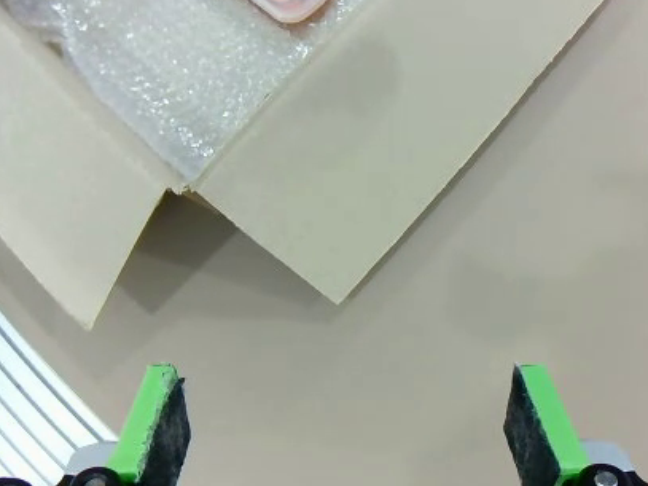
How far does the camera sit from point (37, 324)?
0.405m

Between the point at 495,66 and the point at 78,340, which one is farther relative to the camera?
the point at 78,340

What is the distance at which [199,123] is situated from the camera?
15.64 inches

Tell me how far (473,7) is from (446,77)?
4.9 centimetres

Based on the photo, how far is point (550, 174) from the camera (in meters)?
0.390

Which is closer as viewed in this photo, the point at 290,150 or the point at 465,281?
the point at 290,150

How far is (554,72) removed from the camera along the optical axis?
39.5cm

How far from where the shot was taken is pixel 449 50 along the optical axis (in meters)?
0.338

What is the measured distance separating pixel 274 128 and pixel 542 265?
21.0 cm

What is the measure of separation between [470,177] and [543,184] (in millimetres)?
54

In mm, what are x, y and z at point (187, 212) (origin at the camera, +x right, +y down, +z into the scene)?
(-97, -21, 402)

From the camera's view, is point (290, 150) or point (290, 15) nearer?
point (290, 150)

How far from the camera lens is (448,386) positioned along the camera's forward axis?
384 mm

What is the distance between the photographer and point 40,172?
324 mm

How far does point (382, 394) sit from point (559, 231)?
16.9cm

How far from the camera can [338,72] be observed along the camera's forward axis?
314mm

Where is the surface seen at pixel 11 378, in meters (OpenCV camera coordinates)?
(-0.246, 0.105, 0.401)

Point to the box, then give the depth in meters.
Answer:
[405,110], 0.340 meters
